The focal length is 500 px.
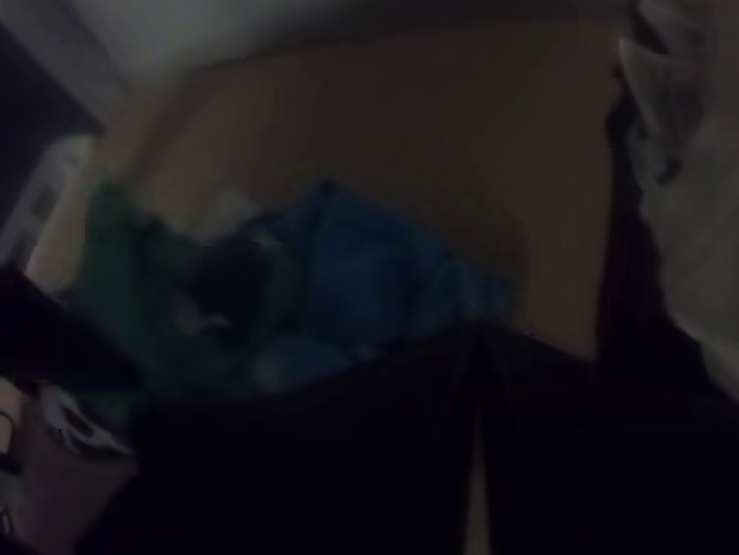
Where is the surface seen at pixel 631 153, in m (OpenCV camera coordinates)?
(0.108, -0.051, 0.184)

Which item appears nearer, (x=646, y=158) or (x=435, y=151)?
(x=646, y=158)

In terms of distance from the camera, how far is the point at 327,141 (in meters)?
0.452

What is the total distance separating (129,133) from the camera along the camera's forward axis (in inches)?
29.94

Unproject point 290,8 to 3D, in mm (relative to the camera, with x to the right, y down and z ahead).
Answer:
(-138, -398, 682)

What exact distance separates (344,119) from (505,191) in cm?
19.5

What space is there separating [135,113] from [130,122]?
22 millimetres

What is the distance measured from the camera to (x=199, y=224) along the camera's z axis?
50.3 centimetres

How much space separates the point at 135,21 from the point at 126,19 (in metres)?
0.034

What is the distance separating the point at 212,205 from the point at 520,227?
1.084ft

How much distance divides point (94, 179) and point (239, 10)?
372 millimetres

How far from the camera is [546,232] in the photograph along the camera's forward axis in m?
0.296

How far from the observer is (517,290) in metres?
0.291

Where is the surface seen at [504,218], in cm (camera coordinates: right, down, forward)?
(8.7, -3.8, 31.7)

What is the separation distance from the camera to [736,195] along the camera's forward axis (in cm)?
9.8

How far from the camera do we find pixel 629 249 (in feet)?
0.590

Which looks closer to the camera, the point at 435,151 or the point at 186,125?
the point at 435,151

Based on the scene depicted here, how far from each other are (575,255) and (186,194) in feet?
1.433

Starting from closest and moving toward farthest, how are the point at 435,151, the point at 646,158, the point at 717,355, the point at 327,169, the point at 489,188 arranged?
the point at 717,355 < the point at 646,158 < the point at 489,188 < the point at 435,151 < the point at 327,169

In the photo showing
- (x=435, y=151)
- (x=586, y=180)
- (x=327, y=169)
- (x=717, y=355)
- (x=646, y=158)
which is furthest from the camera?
(x=327, y=169)

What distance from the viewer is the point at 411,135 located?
0.397 m

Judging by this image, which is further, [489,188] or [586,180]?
[489,188]

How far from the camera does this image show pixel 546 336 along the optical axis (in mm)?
269
